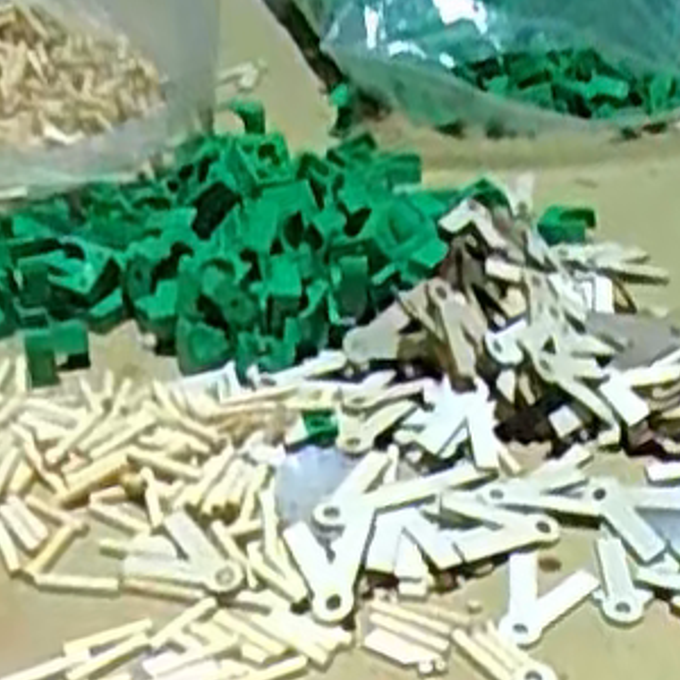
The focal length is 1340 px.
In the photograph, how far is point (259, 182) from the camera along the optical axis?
0.62m

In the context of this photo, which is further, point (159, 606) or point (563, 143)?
point (563, 143)

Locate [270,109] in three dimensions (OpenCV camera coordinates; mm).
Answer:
(-42, -142, 864)

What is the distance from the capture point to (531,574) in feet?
1.52

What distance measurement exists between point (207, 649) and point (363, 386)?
0.503 feet

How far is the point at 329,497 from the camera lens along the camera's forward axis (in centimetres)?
47.5

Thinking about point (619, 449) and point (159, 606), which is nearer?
point (159, 606)

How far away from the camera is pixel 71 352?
0.58 meters

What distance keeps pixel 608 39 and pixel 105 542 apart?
1.536ft

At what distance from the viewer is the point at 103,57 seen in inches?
30.99

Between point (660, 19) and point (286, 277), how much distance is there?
0.37m

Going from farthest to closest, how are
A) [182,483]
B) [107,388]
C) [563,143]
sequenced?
[563,143] > [107,388] > [182,483]

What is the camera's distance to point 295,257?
57.8 cm

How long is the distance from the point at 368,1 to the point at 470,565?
368mm

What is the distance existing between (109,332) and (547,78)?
1.065 ft

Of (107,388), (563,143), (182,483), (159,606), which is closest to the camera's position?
(159,606)

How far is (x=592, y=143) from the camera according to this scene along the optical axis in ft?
2.55

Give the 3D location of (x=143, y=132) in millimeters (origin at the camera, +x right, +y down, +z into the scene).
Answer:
(-93, -98, 664)

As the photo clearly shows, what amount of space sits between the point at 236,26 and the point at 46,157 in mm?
416

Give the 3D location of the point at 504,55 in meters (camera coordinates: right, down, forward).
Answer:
(0.091, -0.156, 0.754)

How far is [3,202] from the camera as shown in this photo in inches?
24.58

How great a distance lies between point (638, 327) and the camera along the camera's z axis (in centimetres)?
55.7
